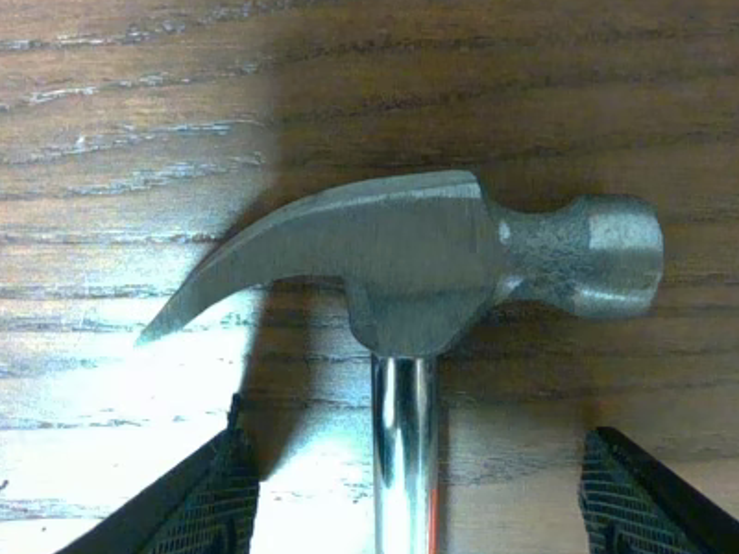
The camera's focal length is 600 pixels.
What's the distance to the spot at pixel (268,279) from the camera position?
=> About 3.3 in
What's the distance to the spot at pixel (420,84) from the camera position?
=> About 3.1 in
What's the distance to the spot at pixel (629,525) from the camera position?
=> About 3.0 in
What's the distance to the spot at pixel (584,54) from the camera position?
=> About 3.0 in
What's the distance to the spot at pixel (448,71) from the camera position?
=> About 3.1 in
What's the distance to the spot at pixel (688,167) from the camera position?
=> About 3.2 in
